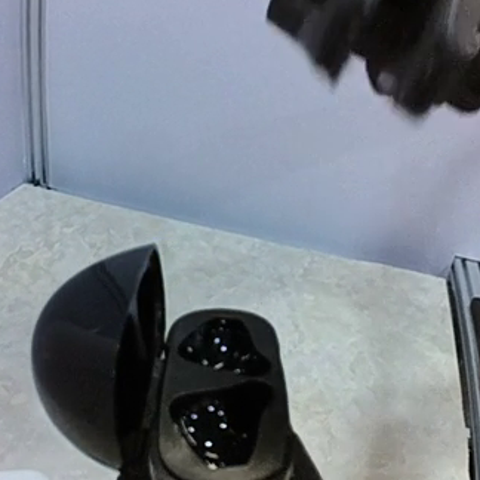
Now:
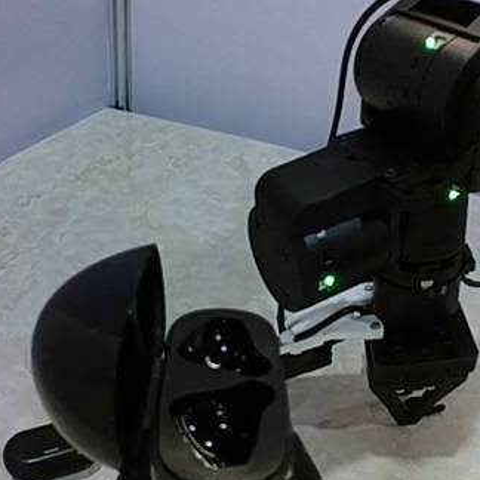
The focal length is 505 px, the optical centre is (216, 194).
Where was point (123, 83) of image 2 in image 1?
[39, 155]
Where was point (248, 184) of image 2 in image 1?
[172, 276]
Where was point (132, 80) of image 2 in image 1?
[48, 152]
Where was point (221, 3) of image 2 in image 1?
[139, 76]
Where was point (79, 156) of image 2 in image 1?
out of view
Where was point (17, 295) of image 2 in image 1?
out of view
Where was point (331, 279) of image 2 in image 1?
hidden
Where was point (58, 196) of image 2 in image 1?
out of view
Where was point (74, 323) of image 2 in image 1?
on the gripper
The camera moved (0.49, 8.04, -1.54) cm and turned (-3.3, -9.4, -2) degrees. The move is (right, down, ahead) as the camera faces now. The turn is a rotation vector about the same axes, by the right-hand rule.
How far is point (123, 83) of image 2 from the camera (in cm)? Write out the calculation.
Same point in image 1: (39, 155)
Lens distortion: too large to triangulate
Estimated depth ≈ 93.0 cm
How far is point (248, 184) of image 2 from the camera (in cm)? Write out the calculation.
Same point in image 1: (172, 276)
Lens distortion: small
Without the rotation = (172, 276) rotated by (3.3, 9.4, 2) degrees = (253, 246)
Parallax in y = 246 - 184 = 62 px
Pixels from centre = 246 - 194 = 52 px
Depth = (focal length · move down - pixels from centre · move ahead) / parallax = (505 · 8.04 - 52 · (-1.54)) / 62 = (4060.2 - (-80.08)) / 62 = 4140.28 / 62 = 66.8 cm
